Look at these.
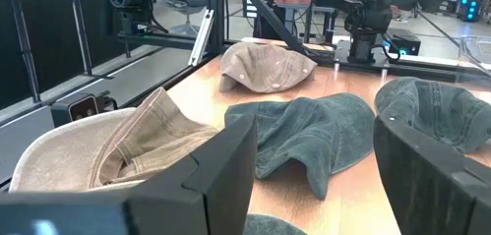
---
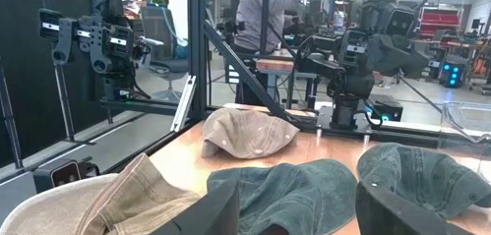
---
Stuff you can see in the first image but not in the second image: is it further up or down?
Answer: down
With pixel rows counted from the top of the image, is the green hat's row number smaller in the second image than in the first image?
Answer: no
